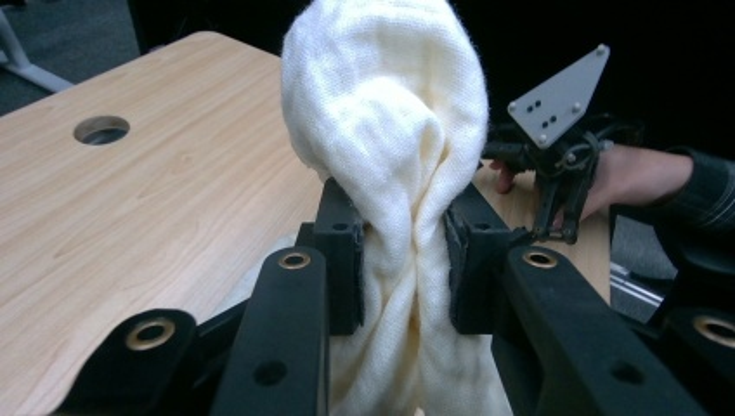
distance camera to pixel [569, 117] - 28.8 cm.
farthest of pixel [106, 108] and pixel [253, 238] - Pixel [106, 108].
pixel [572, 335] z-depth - 5.6 cm.
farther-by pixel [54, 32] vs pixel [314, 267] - 160.7 cm.
